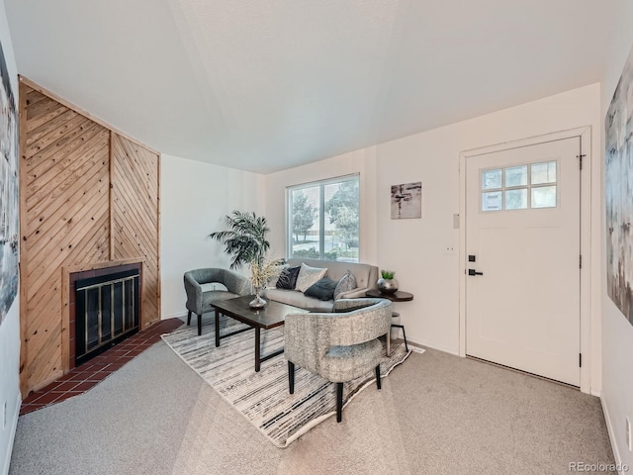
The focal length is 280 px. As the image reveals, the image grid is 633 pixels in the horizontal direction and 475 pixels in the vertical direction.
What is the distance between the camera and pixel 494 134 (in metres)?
2.76

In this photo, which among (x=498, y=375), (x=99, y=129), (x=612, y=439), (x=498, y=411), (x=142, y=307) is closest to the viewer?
(x=612, y=439)

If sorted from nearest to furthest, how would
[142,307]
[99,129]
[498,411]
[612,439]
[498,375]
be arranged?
[612,439] < [498,411] < [498,375] < [99,129] < [142,307]

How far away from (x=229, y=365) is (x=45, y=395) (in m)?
1.45

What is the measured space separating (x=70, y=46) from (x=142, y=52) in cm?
44

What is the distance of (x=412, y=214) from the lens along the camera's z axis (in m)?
3.39

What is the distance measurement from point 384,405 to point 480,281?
64.5 inches

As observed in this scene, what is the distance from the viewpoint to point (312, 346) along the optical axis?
201 cm

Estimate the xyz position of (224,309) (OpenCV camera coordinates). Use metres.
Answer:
(-1.00, 0.78, 2.97)

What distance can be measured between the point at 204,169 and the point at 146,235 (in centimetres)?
146

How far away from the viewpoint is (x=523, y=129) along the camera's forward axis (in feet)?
8.48

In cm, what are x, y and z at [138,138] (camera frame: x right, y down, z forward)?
(-229, -128, 355)

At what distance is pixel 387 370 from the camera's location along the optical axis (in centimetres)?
264

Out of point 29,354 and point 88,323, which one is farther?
point 88,323

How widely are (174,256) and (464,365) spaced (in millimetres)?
4150

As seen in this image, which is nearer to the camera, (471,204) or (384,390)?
(384,390)

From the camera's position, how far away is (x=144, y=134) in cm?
340

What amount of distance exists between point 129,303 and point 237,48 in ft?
10.8

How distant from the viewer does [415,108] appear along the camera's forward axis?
2.66 metres

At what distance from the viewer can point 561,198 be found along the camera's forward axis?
2410 mm

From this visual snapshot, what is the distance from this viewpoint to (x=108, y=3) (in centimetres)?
146

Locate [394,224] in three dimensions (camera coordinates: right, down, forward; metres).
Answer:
(1.02, -0.17, 3.61)

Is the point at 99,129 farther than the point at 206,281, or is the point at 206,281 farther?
the point at 206,281
